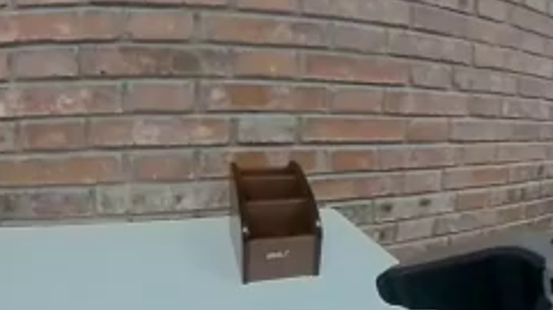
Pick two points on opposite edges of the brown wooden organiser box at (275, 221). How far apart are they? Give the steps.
Physical size ≈ 15.2 cm
Edges: (270, 169), (281, 277)
Size in the image = √((281 − 270)² + (277 − 169)²) = 109 px
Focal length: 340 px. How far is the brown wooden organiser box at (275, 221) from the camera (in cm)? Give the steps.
Distance from the camera = focal length × physical size / size in the image = 340 × 15.2 / 109 = 47.4 cm
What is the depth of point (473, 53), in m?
0.720
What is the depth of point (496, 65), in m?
0.750
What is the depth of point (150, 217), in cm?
57.6
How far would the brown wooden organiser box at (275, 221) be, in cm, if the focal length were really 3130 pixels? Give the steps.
Distance from the camera = focal length × physical size / size in the image = 3130 × 15.2 / 109 = 436.5 cm
